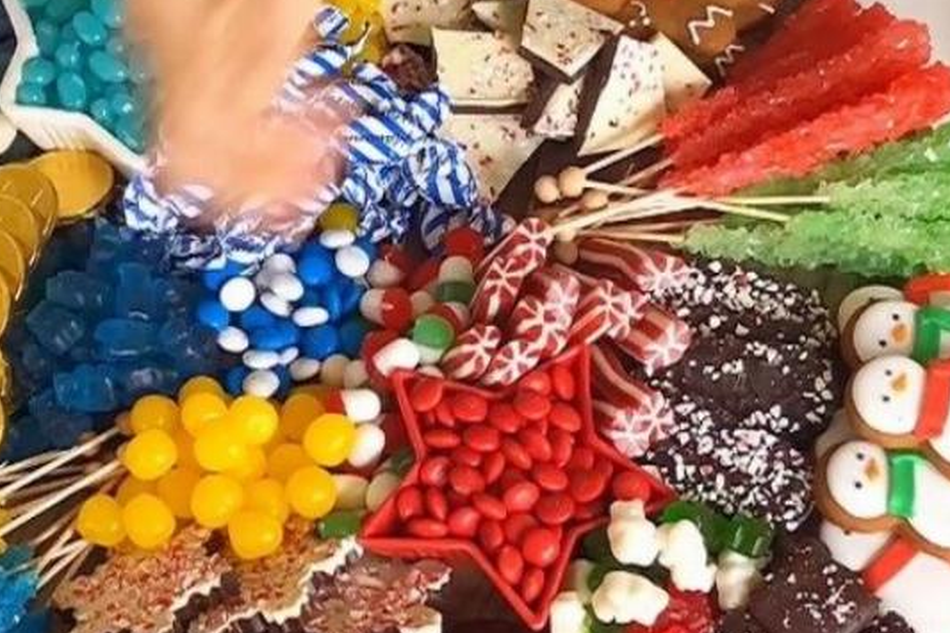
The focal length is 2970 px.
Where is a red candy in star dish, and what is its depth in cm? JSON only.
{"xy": [505, 478], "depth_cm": 106.1}
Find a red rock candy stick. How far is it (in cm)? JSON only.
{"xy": [833, 136], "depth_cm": 109.2}
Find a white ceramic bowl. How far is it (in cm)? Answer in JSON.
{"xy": [27, 49], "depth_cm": 111.3}
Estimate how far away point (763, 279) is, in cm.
110.0
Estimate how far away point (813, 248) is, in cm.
109.0
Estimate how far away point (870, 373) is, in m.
1.046
